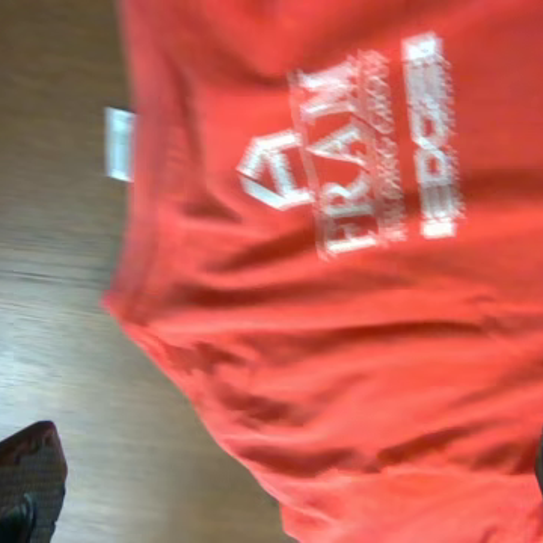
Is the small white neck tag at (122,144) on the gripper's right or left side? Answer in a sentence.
With respect to the fingers, the small white neck tag at (122,144) is located on the left.

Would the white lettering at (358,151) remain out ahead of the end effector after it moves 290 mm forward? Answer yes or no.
No

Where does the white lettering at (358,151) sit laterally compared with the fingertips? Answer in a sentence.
The lateral move that lines the hand up with the white lettering at (358,151) is 2.6 cm right.

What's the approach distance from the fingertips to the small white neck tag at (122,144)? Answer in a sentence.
Only counting the approach direction, the small white neck tag at (122,144) is forward of the fingertip plane by 17.4 cm.

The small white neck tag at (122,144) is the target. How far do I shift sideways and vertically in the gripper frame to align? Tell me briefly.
You'd move 9.0 cm left and 2.3 cm up.

